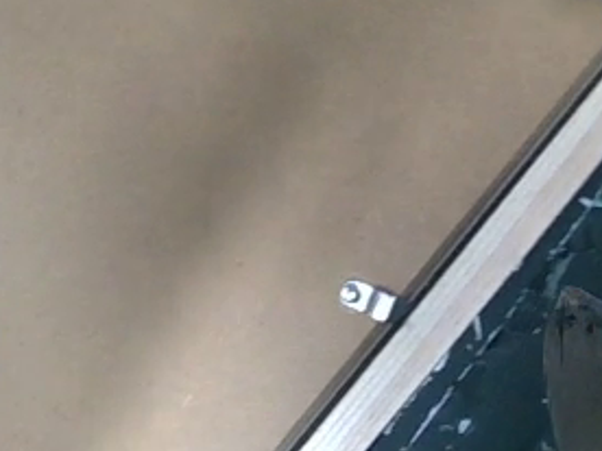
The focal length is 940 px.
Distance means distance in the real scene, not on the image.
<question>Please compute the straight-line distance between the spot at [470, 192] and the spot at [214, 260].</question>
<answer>approximately 7.9cm</answer>
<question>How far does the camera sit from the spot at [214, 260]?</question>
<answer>approximately 27.6cm</answer>
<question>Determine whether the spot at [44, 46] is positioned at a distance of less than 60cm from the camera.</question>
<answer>yes</answer>
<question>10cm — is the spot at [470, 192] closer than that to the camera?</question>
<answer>no</answer>
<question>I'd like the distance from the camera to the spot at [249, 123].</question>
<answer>approximately 27.3cm</answer>
